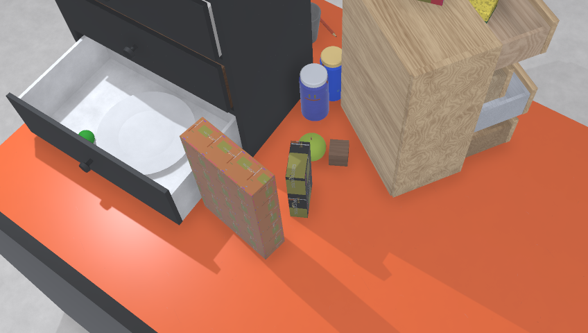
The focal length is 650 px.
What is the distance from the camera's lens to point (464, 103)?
124.4 cm

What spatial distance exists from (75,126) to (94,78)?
0.489 feet

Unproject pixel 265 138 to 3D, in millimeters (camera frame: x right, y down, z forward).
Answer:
(-67, -67, 1557)

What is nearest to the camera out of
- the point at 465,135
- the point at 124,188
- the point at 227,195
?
the point at 227,195

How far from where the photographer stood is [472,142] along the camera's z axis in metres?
1.448

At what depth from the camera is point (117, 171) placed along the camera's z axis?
139.5 centimetres

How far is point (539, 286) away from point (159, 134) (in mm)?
918

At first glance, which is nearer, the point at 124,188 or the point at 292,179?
the point at 292,179

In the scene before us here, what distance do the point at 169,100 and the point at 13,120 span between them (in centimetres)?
138.7

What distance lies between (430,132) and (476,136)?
0.679 feet

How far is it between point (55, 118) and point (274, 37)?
62.7cm

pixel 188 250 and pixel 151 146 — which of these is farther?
pixel 151 146

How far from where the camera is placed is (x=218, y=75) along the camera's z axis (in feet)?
4.189

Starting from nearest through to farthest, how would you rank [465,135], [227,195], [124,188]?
[227,195], [465,135], [124,188]

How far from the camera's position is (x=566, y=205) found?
4.722 feet

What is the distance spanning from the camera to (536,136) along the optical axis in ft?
5.034

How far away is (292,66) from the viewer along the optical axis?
1494 millimetres

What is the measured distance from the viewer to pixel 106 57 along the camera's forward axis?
5.524 ft

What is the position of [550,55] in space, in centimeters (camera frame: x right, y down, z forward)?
(107.3, -46.6, 272.6)

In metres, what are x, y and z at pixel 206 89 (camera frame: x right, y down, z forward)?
(-0.183, -0.161, 1.355)

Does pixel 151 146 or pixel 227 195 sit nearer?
pixel 227 195

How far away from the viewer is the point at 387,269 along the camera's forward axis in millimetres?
1383

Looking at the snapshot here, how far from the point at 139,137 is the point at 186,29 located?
43.2 centimetres
